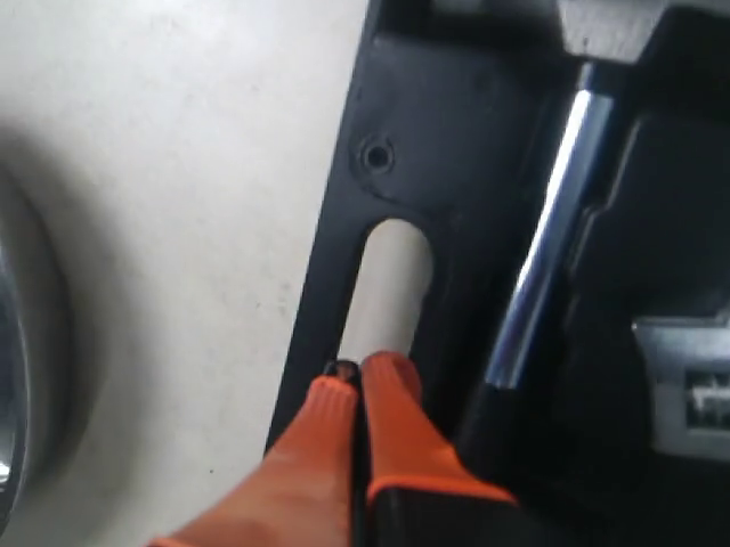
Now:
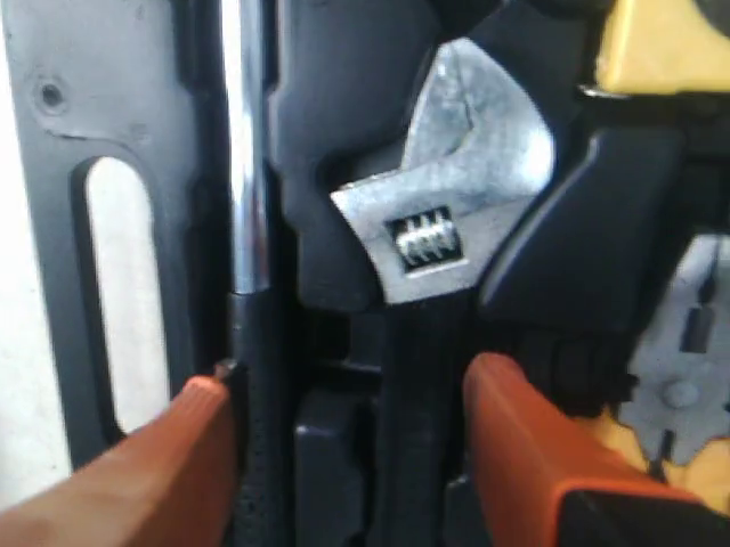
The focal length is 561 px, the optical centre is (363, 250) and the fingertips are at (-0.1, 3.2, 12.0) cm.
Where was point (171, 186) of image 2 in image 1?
[460, 265]
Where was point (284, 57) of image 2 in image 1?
[618, 181]
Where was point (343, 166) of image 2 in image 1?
[645, 300]
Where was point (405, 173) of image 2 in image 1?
[723, 329]
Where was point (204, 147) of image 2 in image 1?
[505, 239]
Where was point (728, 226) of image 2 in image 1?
out of view
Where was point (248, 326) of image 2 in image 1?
[483, 418]
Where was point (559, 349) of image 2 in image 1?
out of view
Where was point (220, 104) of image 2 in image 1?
[532, 204]
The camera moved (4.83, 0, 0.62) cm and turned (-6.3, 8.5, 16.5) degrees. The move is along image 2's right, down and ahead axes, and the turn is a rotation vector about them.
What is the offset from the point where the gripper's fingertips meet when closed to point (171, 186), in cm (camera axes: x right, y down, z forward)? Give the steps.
In image 1: (460, 265)
Lens distortion: small
Corrected for the turn = (460, 265) rotated by (6.3, -8.5, -16.5) degrees = (369, 188)
Disparity in x = 369 - 171 = 198 px
Pixels from centre = 369 - 363 = 6 px
Depth = (focal length · move right - pixels from centre · move ahead) / disparity = (561 · 4.83 - 6 · 0.62) / 198 = (2709.63 - 3.72) / 198 = 2705.91 / 198 = 13.7 cm
Right of the camera = (x - centre x) · depth / focal length = (171 - 363) · 13.7 / 561 = -4.7 cm
Down from the camera = (y - centre y) · depth / focal length = (186 - 250) · 13.7 / 561 = -1.6 cm
Offset = (right, down, depth) - fingertips = (-4.7, -1.6, 13.7) - (-0.1, 3.2, 12.0) = (-4.6, -4.8, 1.7) cm
Between the fingers? no
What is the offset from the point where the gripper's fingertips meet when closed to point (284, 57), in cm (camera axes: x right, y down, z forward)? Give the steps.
In image 1: (618, 181)
Lens distortion: small
Corrected for the turn = (618, 181) rotated by (6.3, -8.5, -16.5) degrees = (492, 66)
Disparity in x = 492 - 284 = 208 px
Pixels from centre = 492 - 363 = 129 px
Depth = (focal length · move right - pixels from centre · move ahead) / disparity = (561 · 4.83 - 129 · 0.62) / 208 = (2709.63 - 79.98) / 208 = 2629.65 / 208 = 12.6 cm
Right of the camera = (x - centre x) · depth / focal length = (284 - 363) · 12.6 / 561 = -1.8 cm
Down from the camera = (y - centre y) · depth / focal length = (57 - 250) · 12.6 / 561 = -4.3 cm
Offset = (right, down, depth) - fingertips = (-1.8, -4.3, 12.6) - (-0.1, 3.2, 12.0) = (-1.7, -7.5, 0.6) cm
Between the fingers? no
